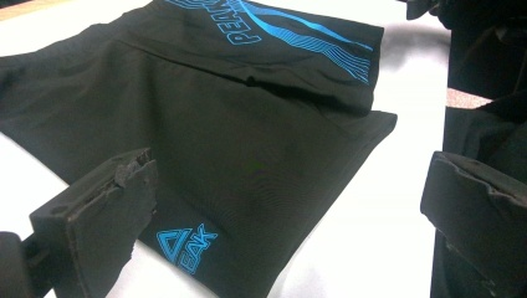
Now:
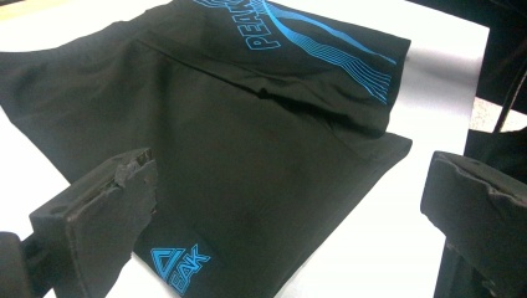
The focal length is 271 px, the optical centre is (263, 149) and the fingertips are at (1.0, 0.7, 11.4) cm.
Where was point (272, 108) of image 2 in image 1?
[261, 95]
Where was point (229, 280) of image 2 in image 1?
[239, 255]
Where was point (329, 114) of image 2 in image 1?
[317, 97]
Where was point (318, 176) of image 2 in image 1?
[313, 154]
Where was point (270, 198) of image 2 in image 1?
[268, 177]
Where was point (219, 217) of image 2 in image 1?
[221, 197]
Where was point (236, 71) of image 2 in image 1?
[222, 64]
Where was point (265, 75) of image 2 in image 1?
[250, 65]
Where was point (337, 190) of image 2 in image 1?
[332, 165]
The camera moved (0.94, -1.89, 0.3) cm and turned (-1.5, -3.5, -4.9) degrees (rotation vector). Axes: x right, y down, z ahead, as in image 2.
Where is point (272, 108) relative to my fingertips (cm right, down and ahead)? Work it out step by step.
Match in image 1: (261, 95)
Lens distortion: small
Without the rotation = (261, 95) rotated by (1.5, 3.5, 4.9) degrees = (283, 88)
Shift in y = 88 - 108 = -20 px
Pixels from centre = 88 - 149 = -61 px
Depth = (focal length · move down - pixels from centre · move ahead) / shift = (271 · (-1.89) - (-61) · 0.3) / (-20) = (-512.19 - (-18.3)) / (-20) = -493.89 / (-20) = 24.7 cm
Right of the camera = (x - centre x) · depth / focal length = (272 - 263) · 24.7 / 271 = 0.8 cm
Down from the camera = (y - centre y) · depth / focal length = (108 - 149) · 24.7 / 271 = -3.7 cm
Offset = (right, down, depth) - fingertips = (0.8, -3.7, 24.7) - (1.0, 0.7, 11.4) = (-0.2, -4.4, 13.3) cm
Would the fingertips close on that exact spot? no
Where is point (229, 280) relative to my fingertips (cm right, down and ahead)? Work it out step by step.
Match in image 1: (239, 255)
Lens distortion: small
Without the rotation = (239, 255) rotated by (1.5, 3.5, 4.9) degrees = (247, 245)
Shift in y = 245 - 280 = -35 px
Pixels from centre = 245 - 149 = 96 px
Depth = (focal length · move down - pixels from centre · move ahead) / shift = (271 · (-1.89) - 96 · 0.3) / (-35) = (-512.19 - 28.8) / (-35) = -540.99 / (-35) = 15.5 cm
Right of the camera = (x - centre x) · depth / focal length = (229 - 263) · 15.5 / 271 = -1.9 cm
Down from the camera = (y - centre y) · depth / focal length = (280 - 149) · 15.5 / 271 = 7.5 cm
Offset = (right, down, depth) - fingertips = (-1.9, 7.5, 15.5) - (1.0, 0.7, 11.4) = (-2.9, 6.8, 4.1) cm
Would the fingertips close on that exact spot? no
